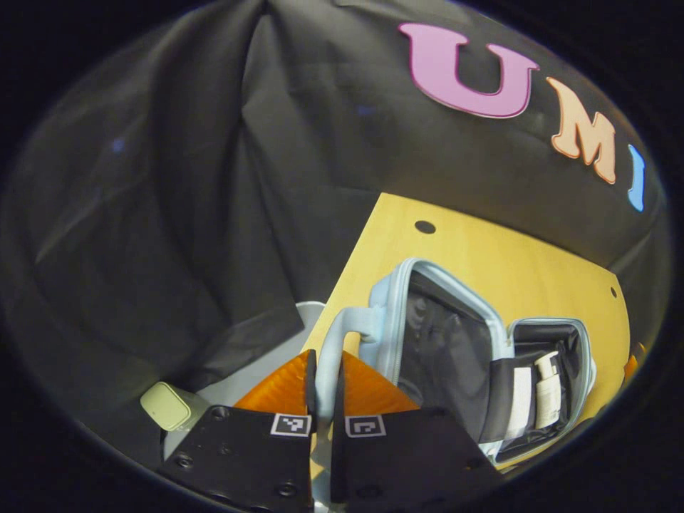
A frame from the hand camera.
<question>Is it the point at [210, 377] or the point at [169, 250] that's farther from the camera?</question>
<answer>the point at [210, 377]</answer>
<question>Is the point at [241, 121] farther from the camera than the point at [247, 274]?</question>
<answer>no</answer>
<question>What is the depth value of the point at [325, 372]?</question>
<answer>108 mm</answer>
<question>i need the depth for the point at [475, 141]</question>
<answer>408 mm</answer>
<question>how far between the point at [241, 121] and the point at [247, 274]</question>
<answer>532 mm</answer>
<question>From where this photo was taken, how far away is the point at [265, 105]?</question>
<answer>436 mm</answer>
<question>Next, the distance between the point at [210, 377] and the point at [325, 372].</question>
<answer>883 mm</answer>
